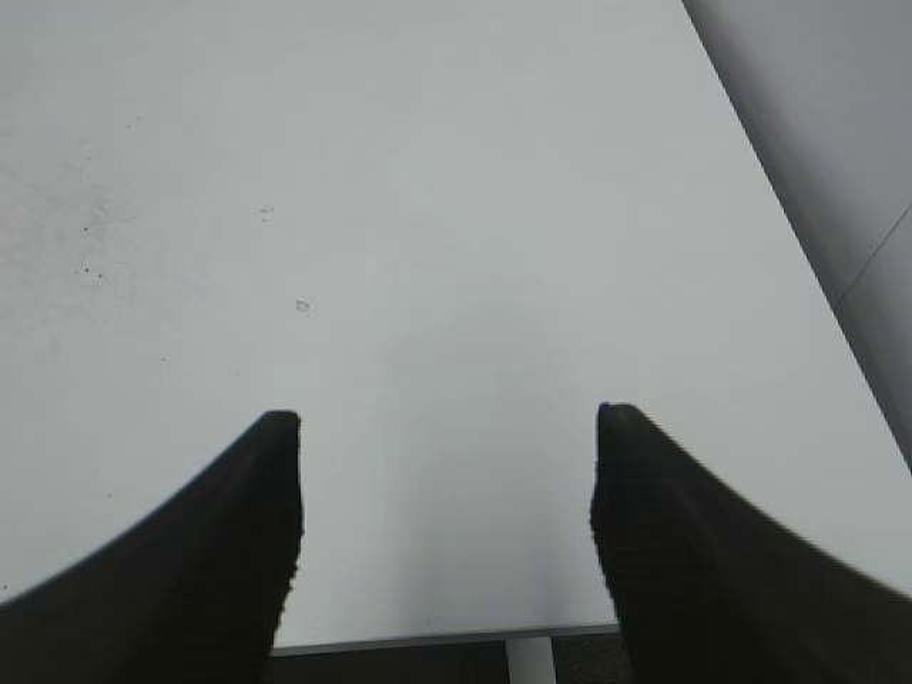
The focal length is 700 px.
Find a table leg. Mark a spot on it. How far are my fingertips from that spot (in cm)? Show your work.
Where the fingertips would meet: at (452, 462), depth ≈ 12.1 cm
Table leg: at (530, 661), depth ≈ 33.3 cm
Forward = object depth - fingertip depth = 33.3 - 12.1 = 21.2 cm
Right of the fingertips ≈ 3.5 cm
Down from the fingertips ≈ 13.8 cm
Distance = √(forward² + right² + down²) = √(21.2² + 3.5² + 13.8²) = 25.5 cm
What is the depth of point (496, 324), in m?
0.405
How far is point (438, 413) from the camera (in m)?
0.369
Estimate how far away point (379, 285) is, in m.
0.419
